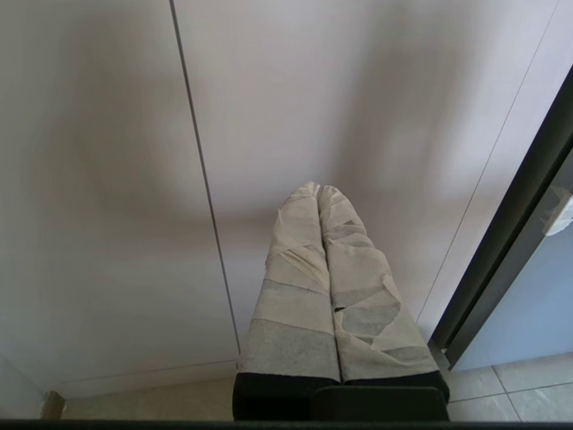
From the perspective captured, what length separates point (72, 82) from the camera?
451mm

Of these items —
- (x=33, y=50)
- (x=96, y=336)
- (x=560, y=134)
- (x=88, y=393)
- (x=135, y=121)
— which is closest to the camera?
(x=33, y=50)

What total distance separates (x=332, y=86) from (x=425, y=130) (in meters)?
0.171

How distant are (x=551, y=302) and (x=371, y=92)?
70.4 centimetres

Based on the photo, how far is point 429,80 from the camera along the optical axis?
1.722 feet

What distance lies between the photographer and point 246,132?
540 mm

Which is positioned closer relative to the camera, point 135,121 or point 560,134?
point 135,121

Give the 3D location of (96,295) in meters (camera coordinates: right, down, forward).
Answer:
(-0.361, 0.153, 0.737)

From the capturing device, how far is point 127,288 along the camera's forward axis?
2.422 feet

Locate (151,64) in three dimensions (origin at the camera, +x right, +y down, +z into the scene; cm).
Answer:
(-15.7, -17.4, 45.2)

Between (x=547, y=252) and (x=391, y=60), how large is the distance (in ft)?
1.641

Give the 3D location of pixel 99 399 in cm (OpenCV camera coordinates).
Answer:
(-51.6, 50.8, 106.0)

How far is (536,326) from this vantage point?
0.968 meters

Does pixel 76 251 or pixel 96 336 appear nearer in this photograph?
pixel 76 251

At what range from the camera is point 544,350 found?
43.00 inches

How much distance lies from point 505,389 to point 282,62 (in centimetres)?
113.4

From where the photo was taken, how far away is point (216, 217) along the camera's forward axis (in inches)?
25.38

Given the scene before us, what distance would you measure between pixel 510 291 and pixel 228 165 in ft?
2.118

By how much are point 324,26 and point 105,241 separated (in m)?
0.470

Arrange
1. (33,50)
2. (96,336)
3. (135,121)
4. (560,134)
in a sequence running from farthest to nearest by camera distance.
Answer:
(96,336), (560,134), (135,121), (33,50)

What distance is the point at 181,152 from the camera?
545 mm

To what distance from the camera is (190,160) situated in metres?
0.556

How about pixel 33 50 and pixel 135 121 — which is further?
pixel 135 121
